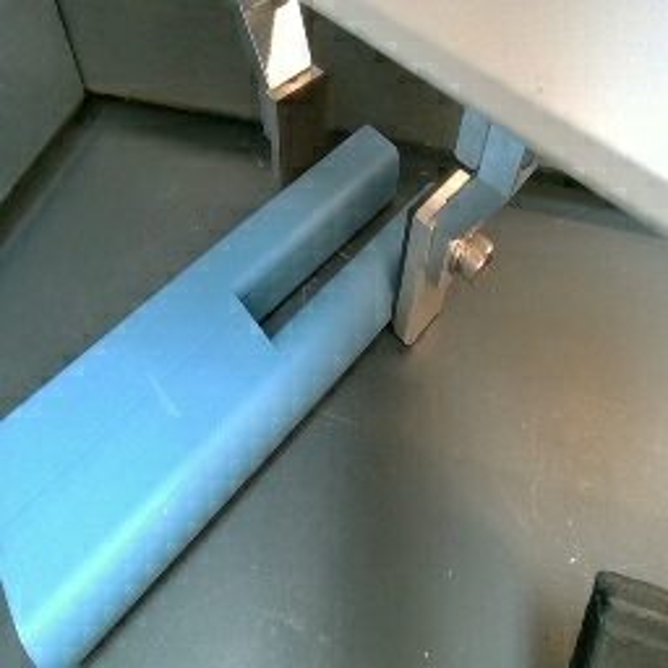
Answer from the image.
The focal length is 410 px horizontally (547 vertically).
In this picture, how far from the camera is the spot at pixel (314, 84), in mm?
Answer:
It's about 149 mm away.
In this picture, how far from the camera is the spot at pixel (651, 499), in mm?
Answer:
It's about 114 mm away.
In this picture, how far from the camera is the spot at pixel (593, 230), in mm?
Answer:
It's about 159 mm away.
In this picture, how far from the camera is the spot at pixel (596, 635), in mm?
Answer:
It's about 73 mm away.
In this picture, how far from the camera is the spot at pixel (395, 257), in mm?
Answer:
It's about 144 mm away.
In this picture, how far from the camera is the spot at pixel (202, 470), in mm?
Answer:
It's about 111 mm away.
